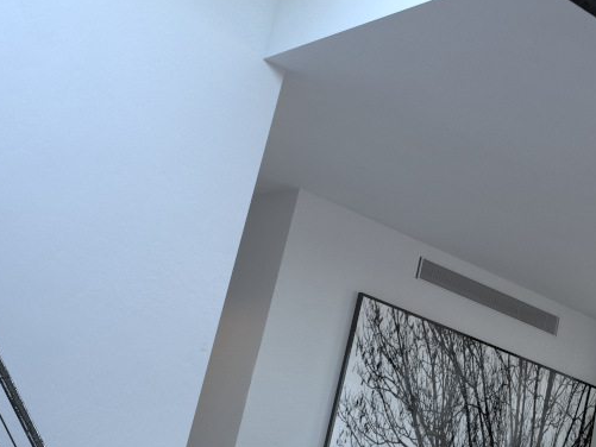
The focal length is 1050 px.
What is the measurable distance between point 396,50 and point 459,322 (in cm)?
374

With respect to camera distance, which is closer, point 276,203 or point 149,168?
point 149,168

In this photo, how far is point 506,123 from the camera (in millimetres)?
5325

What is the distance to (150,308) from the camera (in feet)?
15.8

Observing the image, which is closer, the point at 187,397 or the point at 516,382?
the point at 187,397

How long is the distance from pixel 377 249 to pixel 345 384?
1005 mm

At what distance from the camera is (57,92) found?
4604 mm

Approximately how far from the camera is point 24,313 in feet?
14.6

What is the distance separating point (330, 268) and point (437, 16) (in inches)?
130

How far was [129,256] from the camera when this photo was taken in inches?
187

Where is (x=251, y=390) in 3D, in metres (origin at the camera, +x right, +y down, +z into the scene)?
(-0.31, 1.10, 7.00)

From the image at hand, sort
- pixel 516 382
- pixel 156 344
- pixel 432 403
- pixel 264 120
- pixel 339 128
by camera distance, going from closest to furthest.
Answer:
pixel 156 344, pixel 264 120, pixel 339 128, pixel 432 403, pixel 516 382

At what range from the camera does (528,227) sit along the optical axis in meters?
6.95

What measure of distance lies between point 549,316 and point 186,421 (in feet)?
15.4

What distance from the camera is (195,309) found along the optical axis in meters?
4.94

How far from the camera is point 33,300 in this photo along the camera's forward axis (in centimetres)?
448

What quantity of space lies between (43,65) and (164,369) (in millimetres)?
1478

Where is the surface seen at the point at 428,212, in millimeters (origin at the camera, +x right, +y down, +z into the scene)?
(874, -79, 7153)

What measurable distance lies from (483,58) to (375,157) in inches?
67.7

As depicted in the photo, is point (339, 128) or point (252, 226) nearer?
point (339, 128)

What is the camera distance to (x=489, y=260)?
8.00 m

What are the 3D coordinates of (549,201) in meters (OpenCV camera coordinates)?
(1.48, -0.13, 6.35)

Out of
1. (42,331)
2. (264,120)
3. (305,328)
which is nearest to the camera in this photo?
(42,331)
